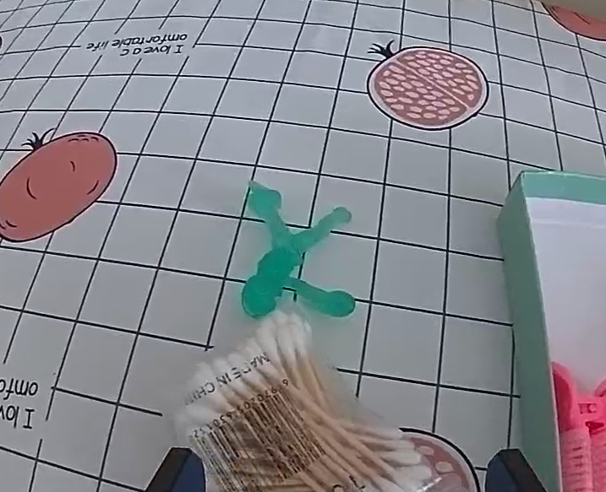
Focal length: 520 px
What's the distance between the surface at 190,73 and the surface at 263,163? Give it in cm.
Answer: 8.1
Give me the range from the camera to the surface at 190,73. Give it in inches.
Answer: 10.7
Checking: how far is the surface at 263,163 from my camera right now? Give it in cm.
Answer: 23.7
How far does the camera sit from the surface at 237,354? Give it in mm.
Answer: 156
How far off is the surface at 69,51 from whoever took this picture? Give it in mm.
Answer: 295
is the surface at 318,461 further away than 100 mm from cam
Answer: Yes
